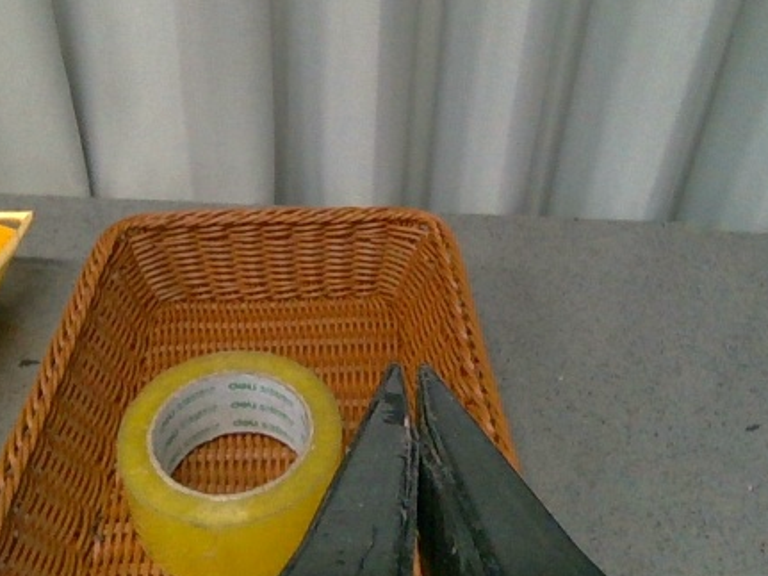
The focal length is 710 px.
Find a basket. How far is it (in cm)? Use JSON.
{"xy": [350, 293], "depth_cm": 52.5}
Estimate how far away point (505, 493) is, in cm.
7.3
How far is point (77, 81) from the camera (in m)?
0.625
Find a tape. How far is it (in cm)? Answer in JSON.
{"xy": [230, 539], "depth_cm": 31.1}
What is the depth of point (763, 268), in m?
0.590
